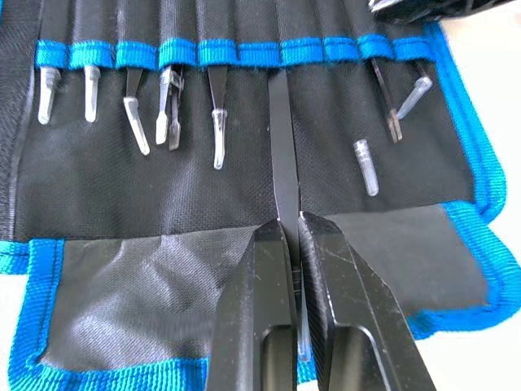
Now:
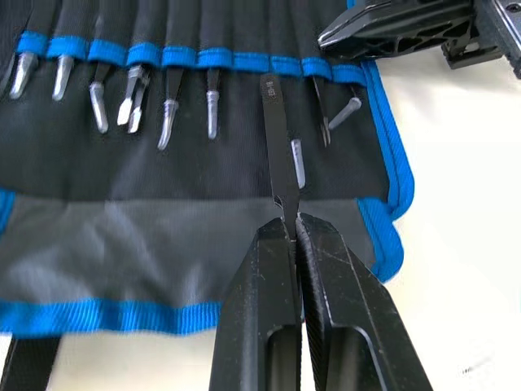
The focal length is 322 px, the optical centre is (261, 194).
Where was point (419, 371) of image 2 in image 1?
on the gripper
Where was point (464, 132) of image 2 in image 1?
out of view
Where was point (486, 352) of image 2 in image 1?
out of view
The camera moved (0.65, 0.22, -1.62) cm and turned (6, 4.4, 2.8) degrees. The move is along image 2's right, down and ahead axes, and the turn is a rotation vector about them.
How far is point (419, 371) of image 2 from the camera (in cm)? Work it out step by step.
In image 1: it moves with the camera, so can't triangulate
Depth by eye ≈ 5.2 cm
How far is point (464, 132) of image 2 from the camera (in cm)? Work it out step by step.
In image 1: out of view, so can't triangulate
Depth by eye ≈ 18.4 cm
